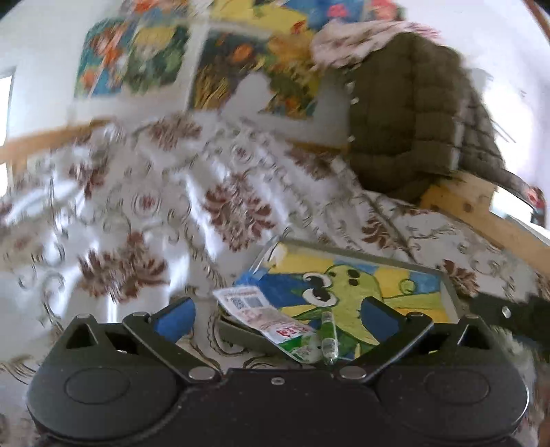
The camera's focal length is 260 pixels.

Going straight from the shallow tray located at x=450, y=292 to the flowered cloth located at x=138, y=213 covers 616 millimetres.
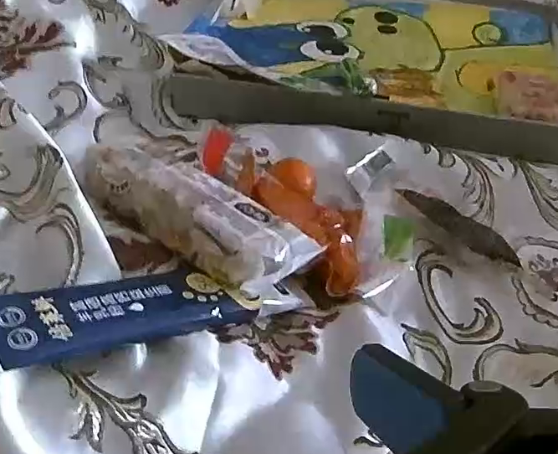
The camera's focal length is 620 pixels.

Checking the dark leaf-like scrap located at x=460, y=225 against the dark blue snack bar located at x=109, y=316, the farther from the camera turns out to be the dark leaf-like scrap.
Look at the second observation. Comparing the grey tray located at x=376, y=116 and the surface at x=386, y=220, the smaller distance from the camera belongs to the surface at x=386, y=220.
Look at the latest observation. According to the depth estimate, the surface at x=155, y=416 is 239 millimetres from the camera.
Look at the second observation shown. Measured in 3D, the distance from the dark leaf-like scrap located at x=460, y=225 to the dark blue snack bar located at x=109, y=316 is 226 millimetres.
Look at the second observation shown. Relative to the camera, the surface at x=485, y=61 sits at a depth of 574 millimetres.
